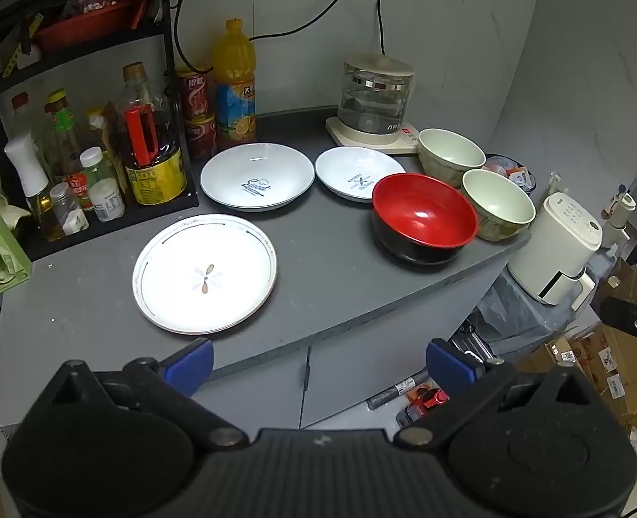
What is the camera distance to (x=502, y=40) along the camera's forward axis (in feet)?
2.511

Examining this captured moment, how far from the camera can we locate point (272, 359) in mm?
400

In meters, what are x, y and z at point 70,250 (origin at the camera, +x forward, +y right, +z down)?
(0.446, -0.431, -0.014)

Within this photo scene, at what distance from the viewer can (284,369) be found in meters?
0.475

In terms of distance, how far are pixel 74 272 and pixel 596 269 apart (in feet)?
4.942

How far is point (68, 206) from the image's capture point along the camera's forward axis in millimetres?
415

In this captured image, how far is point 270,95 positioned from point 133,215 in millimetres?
400

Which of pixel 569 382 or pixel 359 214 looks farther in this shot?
pixel 359 214

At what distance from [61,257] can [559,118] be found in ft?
4.642

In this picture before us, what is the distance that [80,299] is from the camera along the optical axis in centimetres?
39.1

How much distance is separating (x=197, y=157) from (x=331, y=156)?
0.905 ft

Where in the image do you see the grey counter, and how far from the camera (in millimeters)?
[325, 252], 490 millimeters

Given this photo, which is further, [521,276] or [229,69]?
[521,276]

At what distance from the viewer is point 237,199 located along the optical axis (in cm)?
54.6

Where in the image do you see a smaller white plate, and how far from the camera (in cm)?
(355, 174), 62.0 cm

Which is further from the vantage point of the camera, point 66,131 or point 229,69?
point 229,69

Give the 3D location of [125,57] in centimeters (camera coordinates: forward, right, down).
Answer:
(44.0, -36.1, -37.5)

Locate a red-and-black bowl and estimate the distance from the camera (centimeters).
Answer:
[424,217], 52.2 centimeters

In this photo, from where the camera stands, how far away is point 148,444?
2.00 inches

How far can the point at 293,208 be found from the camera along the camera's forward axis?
1.801 feet
